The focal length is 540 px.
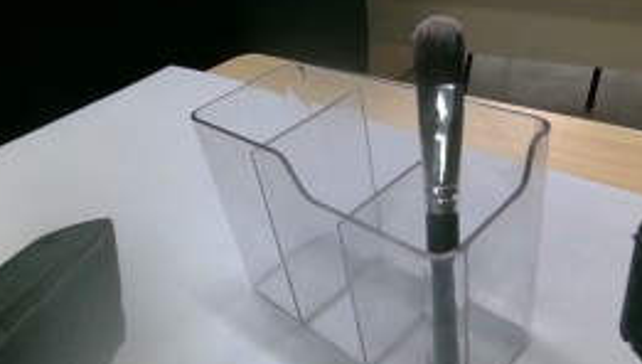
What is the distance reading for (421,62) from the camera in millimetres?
191

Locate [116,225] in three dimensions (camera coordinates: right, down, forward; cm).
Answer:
(-13.3, 2.8, 34.8)

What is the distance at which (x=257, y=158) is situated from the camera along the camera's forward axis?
19.3 centimetres

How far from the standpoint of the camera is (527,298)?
19.8 centimetres

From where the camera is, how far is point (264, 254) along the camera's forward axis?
23.5 centimetres

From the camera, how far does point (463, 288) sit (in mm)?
158

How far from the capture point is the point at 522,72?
6.364ft

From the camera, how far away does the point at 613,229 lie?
0.858 feet

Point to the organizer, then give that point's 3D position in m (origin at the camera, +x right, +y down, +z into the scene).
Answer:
[296, 141], at (-0.009, -0.016, 0.209)

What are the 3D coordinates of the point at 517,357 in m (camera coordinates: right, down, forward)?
(0.079, 0.071, 0.211)

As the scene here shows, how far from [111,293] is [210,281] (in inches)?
8.13

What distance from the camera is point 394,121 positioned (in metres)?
0.221

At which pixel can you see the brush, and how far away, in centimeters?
(436, 215), 19.1 centimeters

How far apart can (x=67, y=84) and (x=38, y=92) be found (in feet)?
0.152

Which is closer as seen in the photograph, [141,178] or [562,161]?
[562,161]

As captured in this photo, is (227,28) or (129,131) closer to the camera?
(129,131)

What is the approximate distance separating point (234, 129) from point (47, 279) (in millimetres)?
169

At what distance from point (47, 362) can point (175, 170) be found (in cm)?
33.5

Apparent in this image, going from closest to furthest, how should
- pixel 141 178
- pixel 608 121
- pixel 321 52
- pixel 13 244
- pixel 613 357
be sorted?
pixel 613 357 < pixel 13 244 < pixel 141 178 < pixel 321 52 < pixel 608 121
